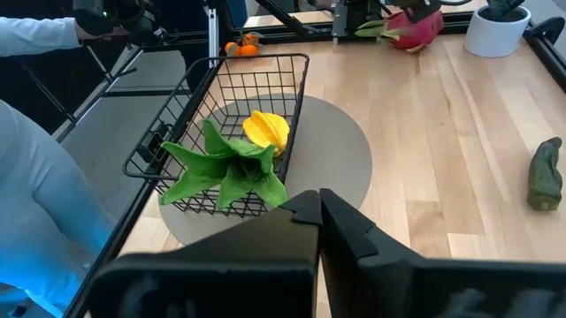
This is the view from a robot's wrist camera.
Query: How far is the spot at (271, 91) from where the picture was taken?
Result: 649 mm
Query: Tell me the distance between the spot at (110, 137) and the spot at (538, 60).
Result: 2297 mm
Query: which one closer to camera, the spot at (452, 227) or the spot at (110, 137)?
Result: The spot at (452, 227)
